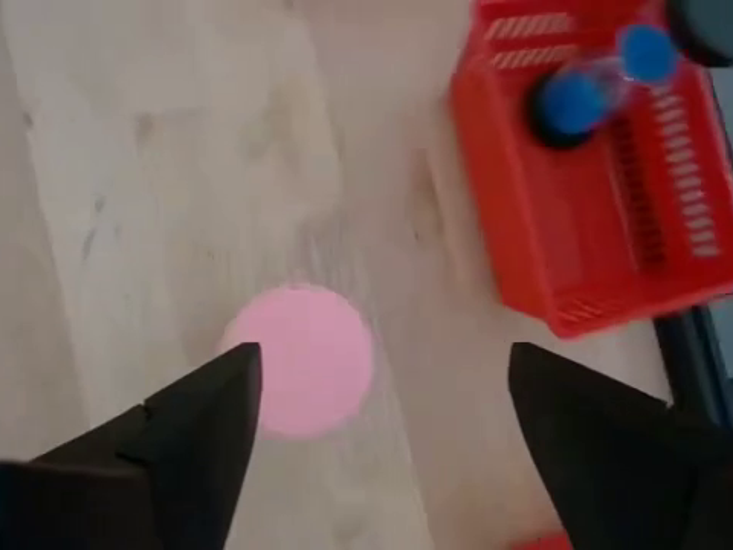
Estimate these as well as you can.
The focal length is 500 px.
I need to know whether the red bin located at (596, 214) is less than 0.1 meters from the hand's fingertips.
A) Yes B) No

B

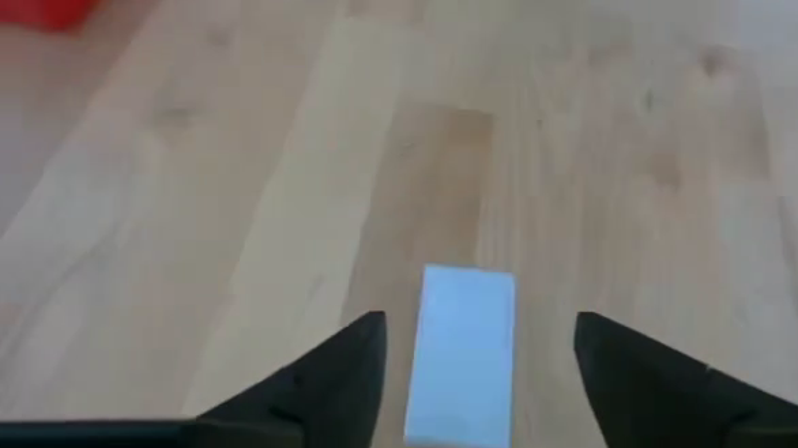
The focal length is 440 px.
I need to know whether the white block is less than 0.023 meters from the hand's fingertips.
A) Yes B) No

B

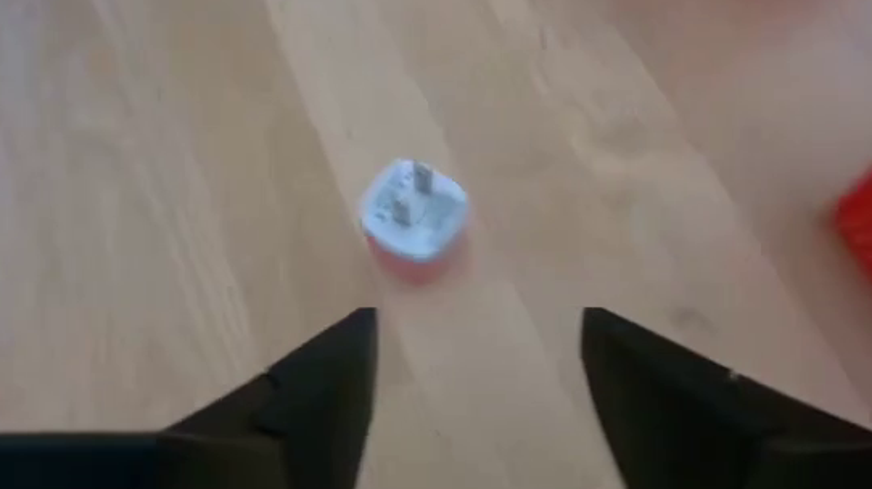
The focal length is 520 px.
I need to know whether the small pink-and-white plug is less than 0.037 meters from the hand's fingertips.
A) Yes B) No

B

